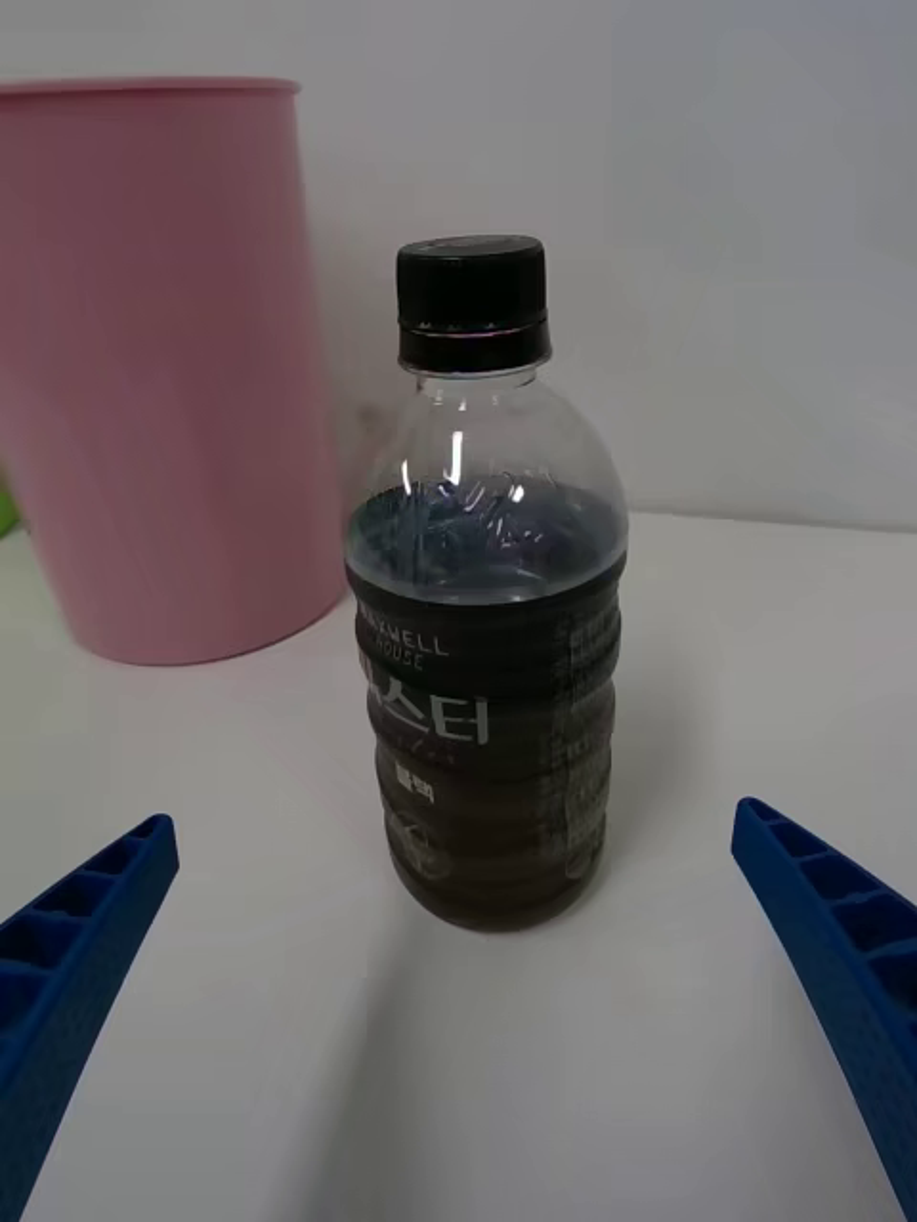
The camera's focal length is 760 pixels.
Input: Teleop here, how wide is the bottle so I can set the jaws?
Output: 6.2 centimeters
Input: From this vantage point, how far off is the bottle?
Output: 15.8 centimeters
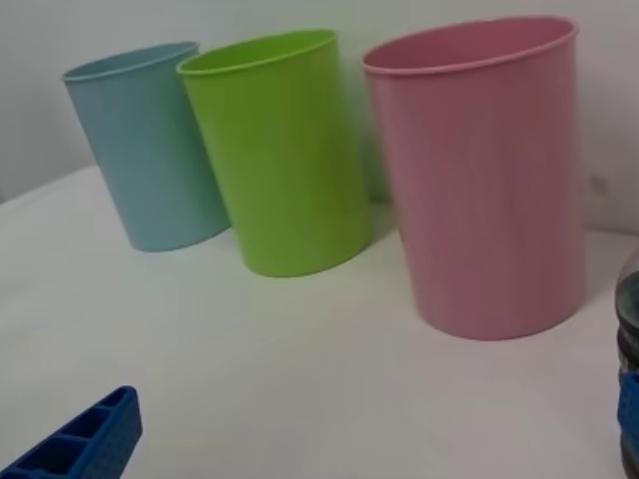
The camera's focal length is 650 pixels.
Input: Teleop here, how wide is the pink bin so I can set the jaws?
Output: 14.4 centimeters
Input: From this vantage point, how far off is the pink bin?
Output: 44.6 centimeters
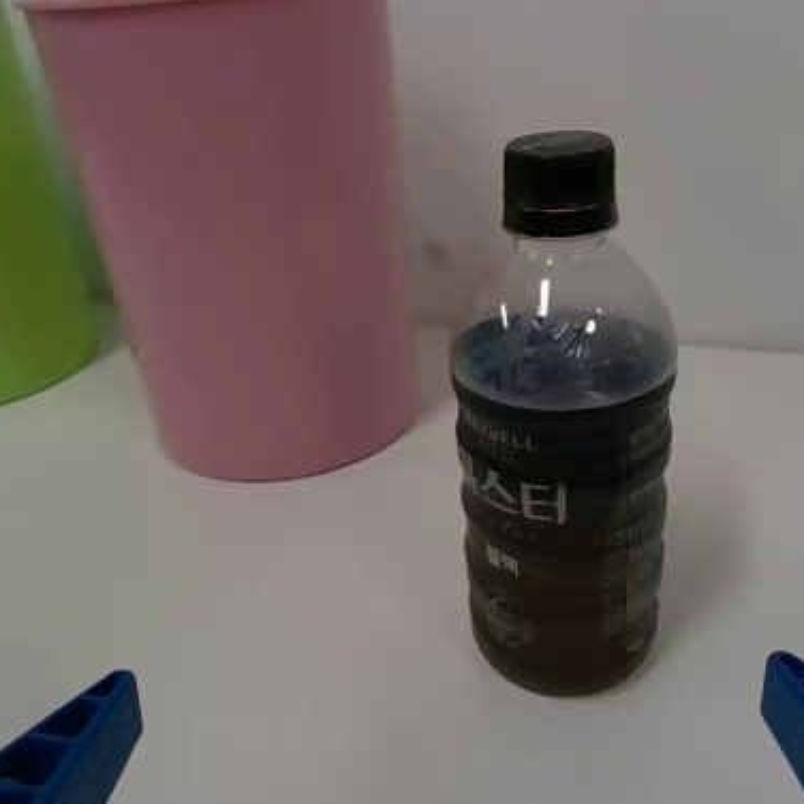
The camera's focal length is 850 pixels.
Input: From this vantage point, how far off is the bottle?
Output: 23.7 centimeters
